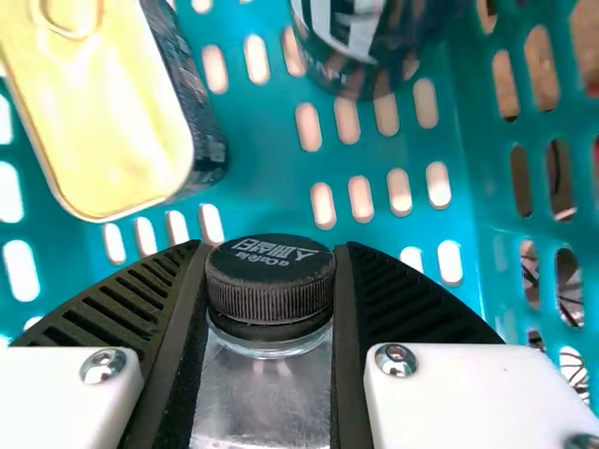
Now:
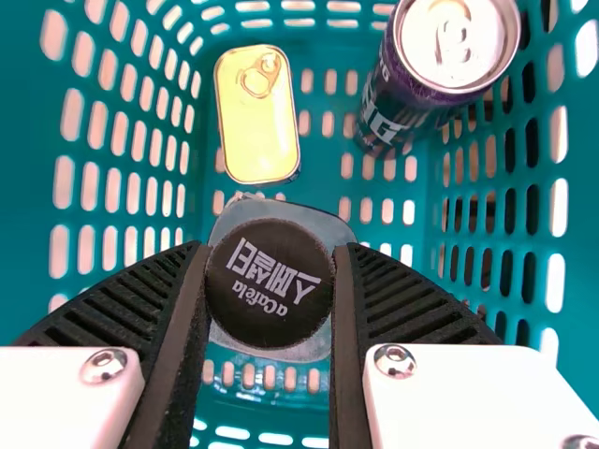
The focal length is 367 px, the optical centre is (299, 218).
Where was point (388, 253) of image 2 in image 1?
[417, 262]
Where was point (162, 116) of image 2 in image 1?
out of view
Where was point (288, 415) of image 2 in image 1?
out of view
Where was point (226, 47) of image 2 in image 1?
out of view
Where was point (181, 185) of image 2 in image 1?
[17, 243]
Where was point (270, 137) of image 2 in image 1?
[125, 116]
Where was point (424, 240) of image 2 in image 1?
[477, 228]
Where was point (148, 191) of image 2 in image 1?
out of view
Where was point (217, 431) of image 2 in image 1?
out of view
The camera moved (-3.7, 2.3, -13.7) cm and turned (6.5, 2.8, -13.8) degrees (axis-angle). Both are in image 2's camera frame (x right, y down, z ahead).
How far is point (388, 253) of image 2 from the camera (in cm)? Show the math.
Match in image 1: (417, 262)
Lens distortion: small
Without the rotation = (417, 262) rotated by (-6.5, -2.8, 13.8) degrees = (381, 329)
Shift in y = 329 - 253 = 76 px
Pixels from centre = 329 - 218 = 111 px
Depth = (focal length * move down - pixels from centre * move ahead) / shift = (367 * 2.3 - 111 * (-13.7)) / 76 = (844.1 - (-1520.7)) / 76 = 2364.8 / 76 = 31.1 cm
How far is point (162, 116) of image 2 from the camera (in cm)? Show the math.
Match in image 1: out of view, so can't triangulate
Depth by eye: about 25.5 cm
